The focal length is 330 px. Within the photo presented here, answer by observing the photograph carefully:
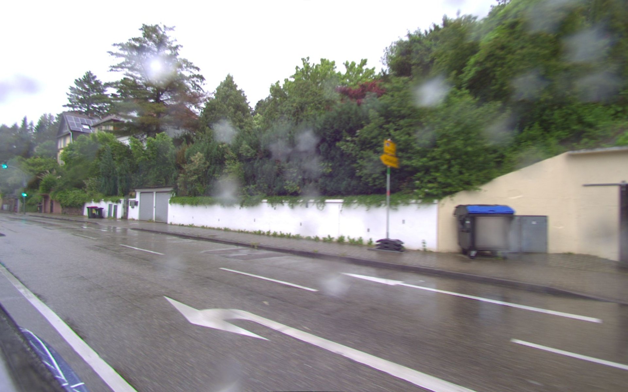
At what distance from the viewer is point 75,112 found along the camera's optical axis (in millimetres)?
63397

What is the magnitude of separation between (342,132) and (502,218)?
610 centimetres

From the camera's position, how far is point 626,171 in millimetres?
9002

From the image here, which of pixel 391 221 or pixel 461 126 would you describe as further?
pixel 391 221

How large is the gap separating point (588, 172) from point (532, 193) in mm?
1653

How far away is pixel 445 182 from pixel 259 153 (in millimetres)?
9199

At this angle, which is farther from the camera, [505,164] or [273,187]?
[273,187]

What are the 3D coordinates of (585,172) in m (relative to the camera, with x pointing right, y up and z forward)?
(8.19, 0.64, 9.68)

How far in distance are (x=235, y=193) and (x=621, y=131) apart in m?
15.5

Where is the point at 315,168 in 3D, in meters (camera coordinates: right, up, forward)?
(0.25, 1.09, 13.62)

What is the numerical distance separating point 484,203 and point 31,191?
6067 centimetres

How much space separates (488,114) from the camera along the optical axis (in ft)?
31.0

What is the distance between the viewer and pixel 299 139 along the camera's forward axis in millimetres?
14016

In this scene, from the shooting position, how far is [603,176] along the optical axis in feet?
30.8

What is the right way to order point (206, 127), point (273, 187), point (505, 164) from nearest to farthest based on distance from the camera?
point (505, 164) → point (273, 187) → point (206, 127)

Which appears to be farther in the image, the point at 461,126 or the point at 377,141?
the point at 377,141

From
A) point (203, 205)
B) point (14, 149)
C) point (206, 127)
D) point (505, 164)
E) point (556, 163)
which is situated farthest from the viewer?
point (14, 149)

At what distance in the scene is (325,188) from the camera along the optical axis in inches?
522

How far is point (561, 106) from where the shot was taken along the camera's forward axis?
1116 centimetres

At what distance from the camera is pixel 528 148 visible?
1030cm

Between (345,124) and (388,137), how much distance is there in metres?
1.92

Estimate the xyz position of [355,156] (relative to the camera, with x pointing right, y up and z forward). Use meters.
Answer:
(1.73, 1.40, 12.13)

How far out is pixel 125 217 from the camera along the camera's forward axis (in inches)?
1008
